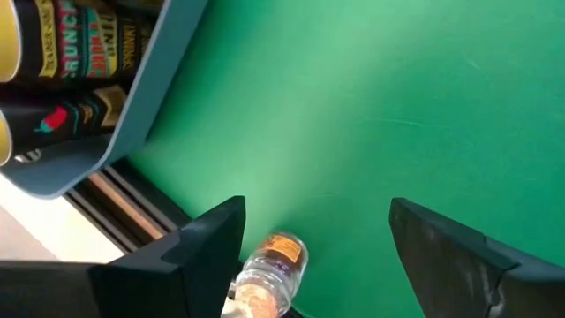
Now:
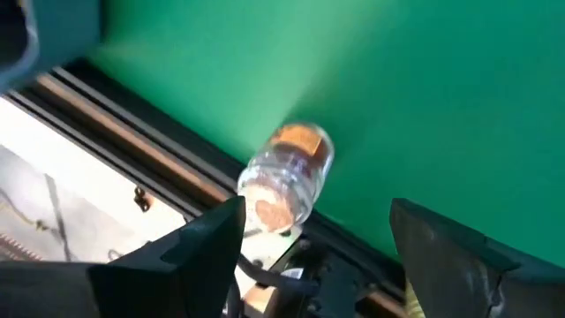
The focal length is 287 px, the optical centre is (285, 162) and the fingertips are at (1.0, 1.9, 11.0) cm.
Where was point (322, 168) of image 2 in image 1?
[300, 271]
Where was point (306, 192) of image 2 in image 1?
[287, 291]
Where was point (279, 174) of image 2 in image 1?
[268, 276]
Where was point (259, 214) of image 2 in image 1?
[250, 306]
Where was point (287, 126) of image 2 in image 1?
[276, 237]
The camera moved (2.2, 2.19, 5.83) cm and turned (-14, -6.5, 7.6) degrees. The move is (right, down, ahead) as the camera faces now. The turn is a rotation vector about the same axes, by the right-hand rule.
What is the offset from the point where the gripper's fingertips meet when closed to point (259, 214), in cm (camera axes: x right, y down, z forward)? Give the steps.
In image 1: (250, 306)
Lens distortion: small
Without the rotation = (250, 306) rotated by (14, 6.5, -7.6) degrees = (298, 227)
Disparity in x = 298 - 259 = 39 px
Pixels from centre = 298 - 285 = 13 px
Depth = (focal length × move right - pixels from centre × move ahead) / disparity = (287 × 2.2 - 13 × 5.83) / 39 = (631.4 - 75.79) / 39 = 555.61 / 39 = 14.2 cm
Right of the camera = (x - centre x) × depth / focal length = (259 - 285) × 14.2 / 287 = -1.3 cm
Down from the camera = (y - centre y) × depth / focal length = (214 - 162) × 14.2 / 287 = 2.6 cm
From the fingertips = (right, down, depth) - fingertips = (-1.3, 2.6, 14.2) - (1.0, 1.9, 11.0) = (-2.3, 0.7, 3.2) cm
Between the fingers? no
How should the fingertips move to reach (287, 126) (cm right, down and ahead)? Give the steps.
In image 1: (276, 237)
Lens distortion: small
Without the rotation = (276, 237) rotated by (14, 6.5, -7.6) degrees = (314, 164)
Disparity in y = 164 - 126 = 38 px
Pixels from centre = 164 - 162 = 2 px
Depth = (focal length × move down - pixels from centre × move ahead) / disparity = (287 × 2.19 - 2 × 5.83) / 38 = (628.53 - 11.66) / 38 = 616.87 / 38 = 16.2 cm
Right of the camera = (x - centre x) × depth / focal length = (287 - 285) × 16.2 / 287 = 0.1 cm
Down from the camera = (y - centre y) × depth / focal length = (126 - 162) × 16.2 / 287 = -2.0 cm
From the fingertips = (right, down, depth) - fingertips = (0.1, -2.0, 16.2) - (1.0, 1.9, 11.0) = (-0.9, -3.9, 5.2) cm
Between the fingers? no
